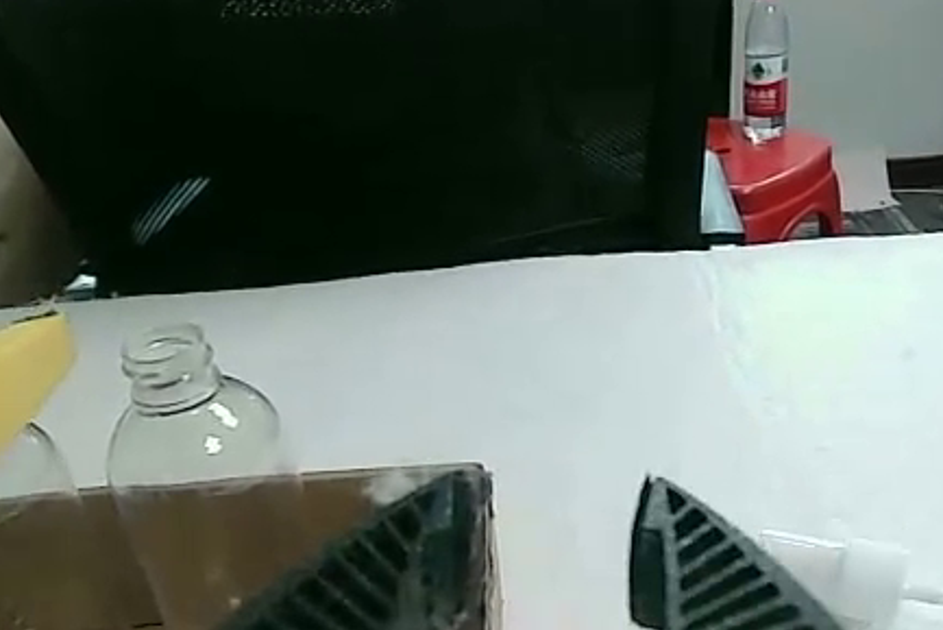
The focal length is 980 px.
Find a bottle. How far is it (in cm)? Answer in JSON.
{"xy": [201, 430], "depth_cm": 22.8}
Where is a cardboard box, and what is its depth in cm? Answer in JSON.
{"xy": [42, 572], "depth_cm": 28.0}
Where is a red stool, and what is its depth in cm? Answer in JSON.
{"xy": [782, 182], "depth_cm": 145.4}
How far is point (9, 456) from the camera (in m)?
0.235
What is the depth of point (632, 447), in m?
0.364
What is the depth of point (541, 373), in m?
0.412
